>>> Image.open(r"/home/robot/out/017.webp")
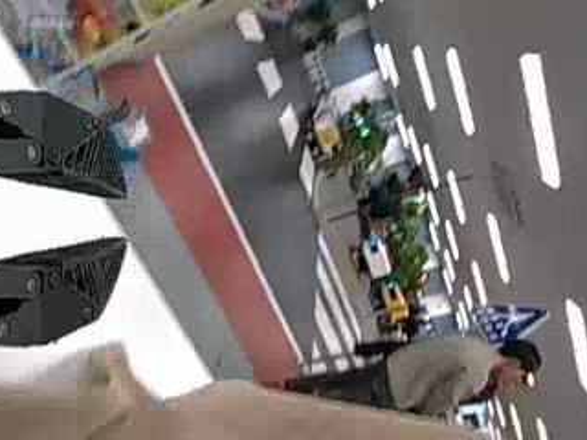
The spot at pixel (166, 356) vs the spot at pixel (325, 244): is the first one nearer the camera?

yes

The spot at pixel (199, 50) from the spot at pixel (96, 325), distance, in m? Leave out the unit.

3.84

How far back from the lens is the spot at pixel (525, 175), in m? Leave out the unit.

4.60

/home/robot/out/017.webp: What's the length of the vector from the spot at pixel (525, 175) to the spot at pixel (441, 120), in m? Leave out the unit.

3.36

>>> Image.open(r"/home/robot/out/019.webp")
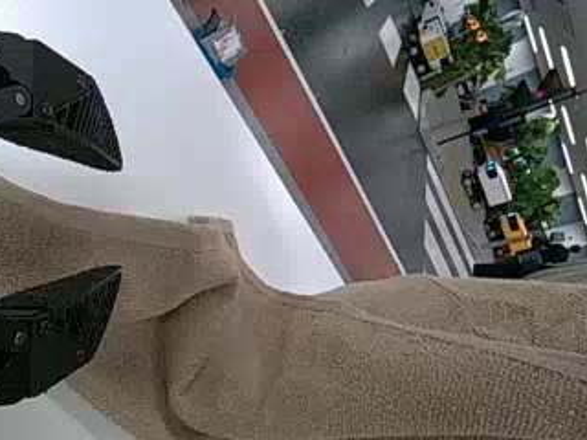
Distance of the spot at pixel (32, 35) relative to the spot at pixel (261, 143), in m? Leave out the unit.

1.87

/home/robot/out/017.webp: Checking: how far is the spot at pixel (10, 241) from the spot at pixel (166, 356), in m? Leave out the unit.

0.26

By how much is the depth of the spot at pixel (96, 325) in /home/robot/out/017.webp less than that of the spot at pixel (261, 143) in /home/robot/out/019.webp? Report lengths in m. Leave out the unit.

1.66

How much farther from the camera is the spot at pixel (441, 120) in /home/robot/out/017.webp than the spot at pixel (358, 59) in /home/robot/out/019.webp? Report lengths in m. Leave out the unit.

3.21

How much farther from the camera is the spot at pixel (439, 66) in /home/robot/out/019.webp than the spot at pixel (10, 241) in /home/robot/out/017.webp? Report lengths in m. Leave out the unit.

7.44

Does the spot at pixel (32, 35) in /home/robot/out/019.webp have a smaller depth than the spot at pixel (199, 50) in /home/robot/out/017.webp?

yes

